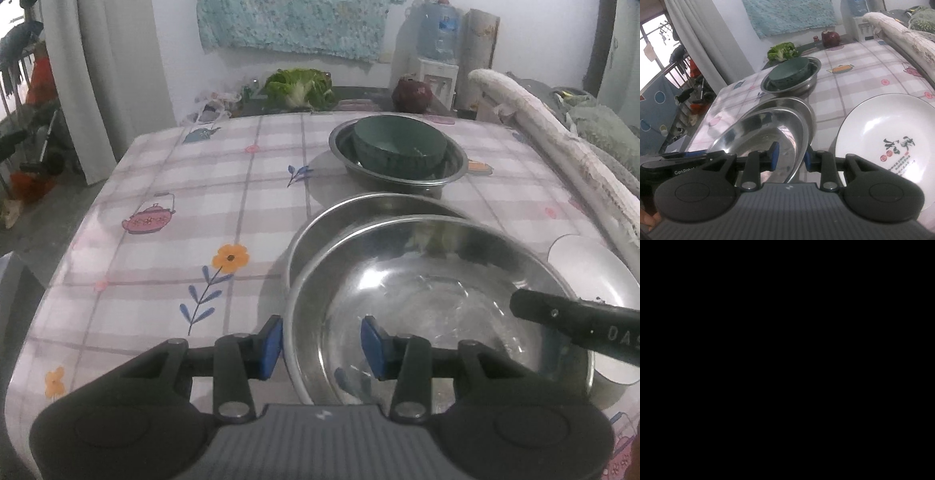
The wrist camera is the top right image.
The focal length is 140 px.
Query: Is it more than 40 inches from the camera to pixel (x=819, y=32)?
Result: yes
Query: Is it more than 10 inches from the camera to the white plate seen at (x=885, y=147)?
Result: no
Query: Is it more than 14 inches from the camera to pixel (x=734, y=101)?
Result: yes
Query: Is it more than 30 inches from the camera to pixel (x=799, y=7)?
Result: yes
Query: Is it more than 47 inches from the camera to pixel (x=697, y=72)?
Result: yes
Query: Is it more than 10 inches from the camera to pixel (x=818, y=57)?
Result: yes
